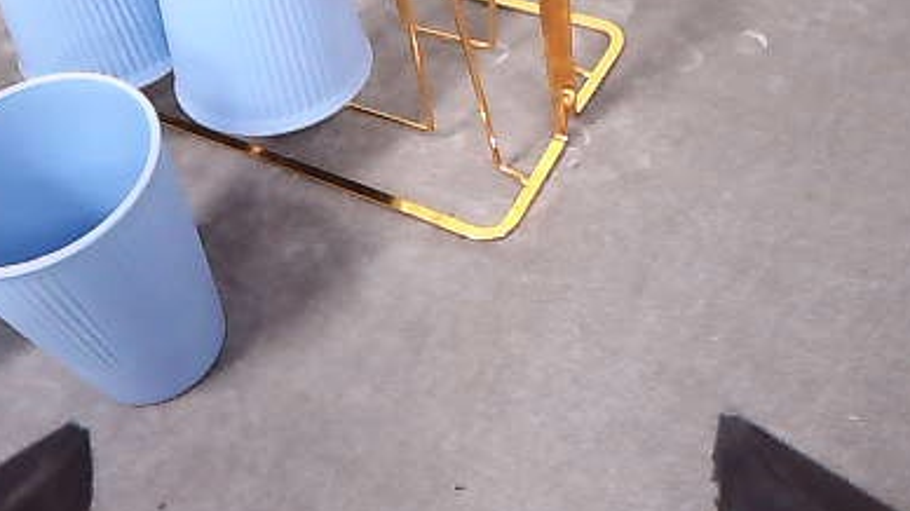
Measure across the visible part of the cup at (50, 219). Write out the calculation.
Real size ≈ 11.5 cm
Endpoints: (5, 90), (113, 398)
Size in the image = √((113 - 5)² + (398 - 90)²) = 326 px
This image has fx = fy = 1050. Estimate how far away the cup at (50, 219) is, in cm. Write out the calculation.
Distance from the camera = focal length × real size / size in the image = 1050 × 11.5 / 326 = 37.0 cm
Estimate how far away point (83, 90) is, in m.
0.35
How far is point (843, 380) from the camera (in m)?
0.35
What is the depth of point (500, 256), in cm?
40.6
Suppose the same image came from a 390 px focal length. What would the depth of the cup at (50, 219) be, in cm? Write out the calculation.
Distance from the camera = focal length × real size / size in the image = 390 × 11.5 / 326 = 13.8 cm
